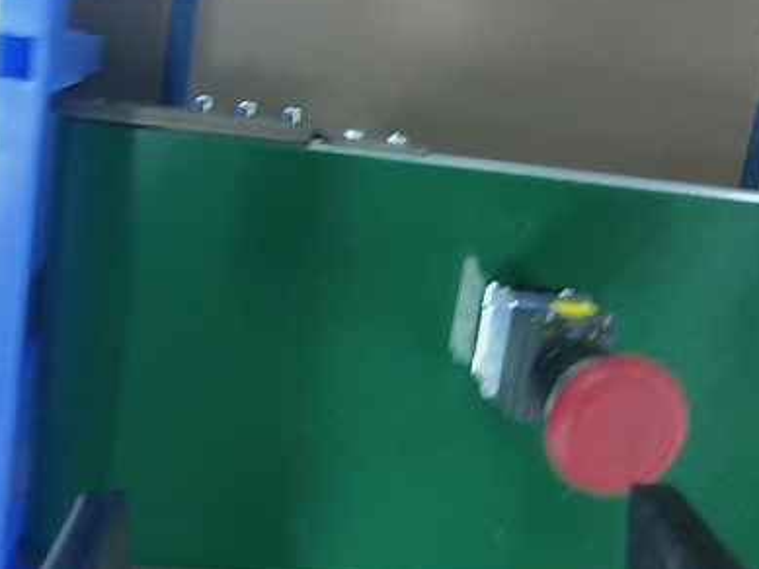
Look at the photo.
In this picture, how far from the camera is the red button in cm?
25.4

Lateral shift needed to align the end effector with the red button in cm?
right 7.5

